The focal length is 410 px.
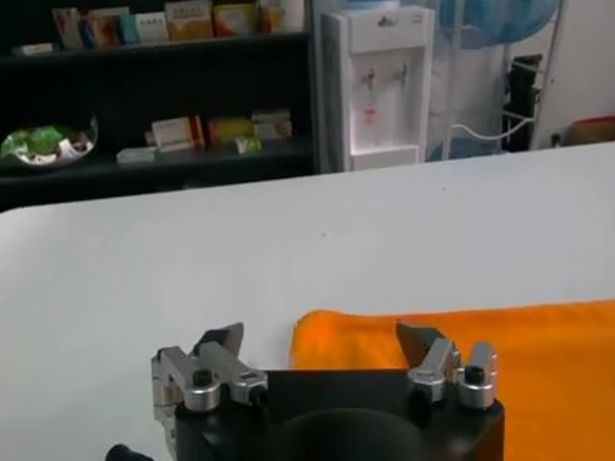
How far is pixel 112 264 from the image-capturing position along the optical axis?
0.332 meters

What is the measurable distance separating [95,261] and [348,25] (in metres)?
1.111

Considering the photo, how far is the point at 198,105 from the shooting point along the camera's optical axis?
161.5 cm

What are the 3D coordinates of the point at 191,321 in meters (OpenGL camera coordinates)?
(-0.076, -0.059, -0.268)

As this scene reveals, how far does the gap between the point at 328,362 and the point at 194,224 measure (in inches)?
7.97

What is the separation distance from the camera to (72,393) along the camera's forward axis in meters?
0.225

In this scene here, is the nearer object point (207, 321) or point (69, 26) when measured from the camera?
point (207, 321)

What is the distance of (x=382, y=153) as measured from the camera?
144.4 centimetres

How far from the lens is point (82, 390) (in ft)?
0.745

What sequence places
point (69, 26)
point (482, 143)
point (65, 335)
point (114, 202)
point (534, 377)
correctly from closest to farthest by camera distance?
point (534, 377) → point (65, 335) → point (114, 202) → point (69, 26) → point (482, 143)

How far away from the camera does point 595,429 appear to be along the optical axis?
0.186 metres

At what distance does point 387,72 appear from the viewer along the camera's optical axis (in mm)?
1310

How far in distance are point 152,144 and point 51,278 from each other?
137.1 cm

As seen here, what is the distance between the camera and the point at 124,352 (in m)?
0.249

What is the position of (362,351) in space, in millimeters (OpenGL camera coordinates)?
(31, -69, -235)

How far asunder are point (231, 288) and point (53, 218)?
23.7 cm

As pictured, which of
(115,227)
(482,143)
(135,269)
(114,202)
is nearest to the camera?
(135,269)

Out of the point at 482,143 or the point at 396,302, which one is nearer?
the point at 396,302

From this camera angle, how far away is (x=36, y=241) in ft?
1.227

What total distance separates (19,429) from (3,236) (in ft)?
0.806

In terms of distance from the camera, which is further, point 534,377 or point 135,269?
point 135,269

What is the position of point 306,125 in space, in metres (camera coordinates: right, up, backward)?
(-0.006, 0.426, -1.685)

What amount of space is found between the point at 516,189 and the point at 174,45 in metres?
1.236
